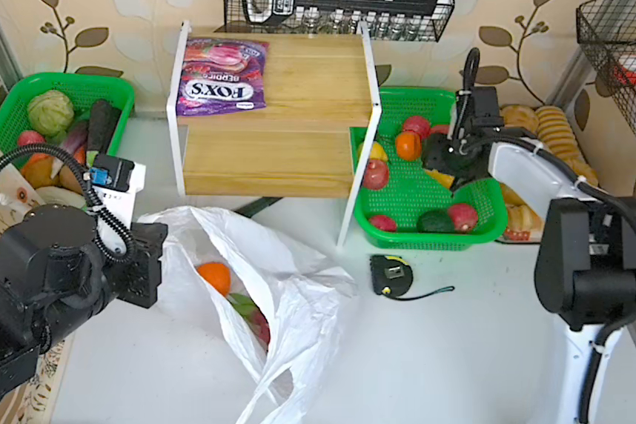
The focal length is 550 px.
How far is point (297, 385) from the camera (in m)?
0.65
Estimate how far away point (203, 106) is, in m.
0.76
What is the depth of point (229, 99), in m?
0.76
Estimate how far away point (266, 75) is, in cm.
82.4
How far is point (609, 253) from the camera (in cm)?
60.1
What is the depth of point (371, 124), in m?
0.76
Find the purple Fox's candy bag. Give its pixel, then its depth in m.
(216, 74), 0.788 m
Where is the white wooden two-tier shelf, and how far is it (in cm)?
(247, 115), 76.8 cm
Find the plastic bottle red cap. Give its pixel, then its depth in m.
(634, 71), 0.819 m
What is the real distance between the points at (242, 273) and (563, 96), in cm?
88.4
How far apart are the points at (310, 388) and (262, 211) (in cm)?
44.7
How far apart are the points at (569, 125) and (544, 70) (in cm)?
12.8
